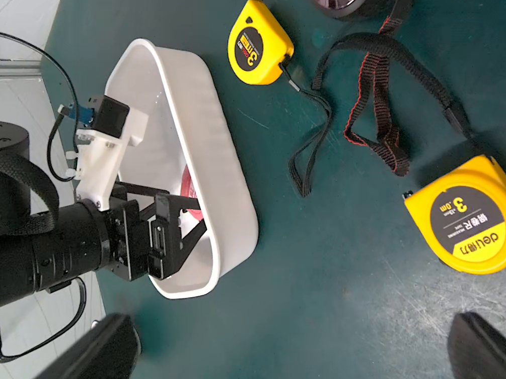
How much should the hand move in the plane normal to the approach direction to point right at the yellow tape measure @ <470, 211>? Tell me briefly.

Move the gripper 10.2 centimeters right and 2.7 centimeters down.

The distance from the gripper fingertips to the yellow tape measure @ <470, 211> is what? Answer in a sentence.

The straight-line distance between the gripper tips and the yellow tape measure @ <470, 211> is 13.9 centimeters.

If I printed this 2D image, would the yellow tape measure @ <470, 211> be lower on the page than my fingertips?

No.

